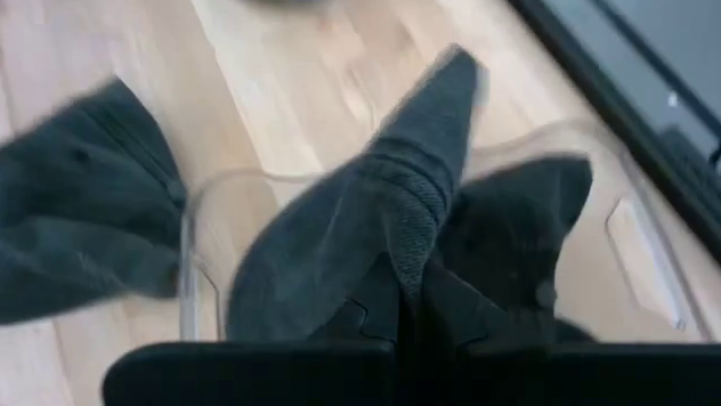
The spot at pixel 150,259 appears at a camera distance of 10.5 inches.
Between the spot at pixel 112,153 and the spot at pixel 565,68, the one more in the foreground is the spot at pixel 112,153.
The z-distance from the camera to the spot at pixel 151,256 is 10.6 inches.
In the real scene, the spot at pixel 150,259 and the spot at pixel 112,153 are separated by 3.8 inches, point to point.
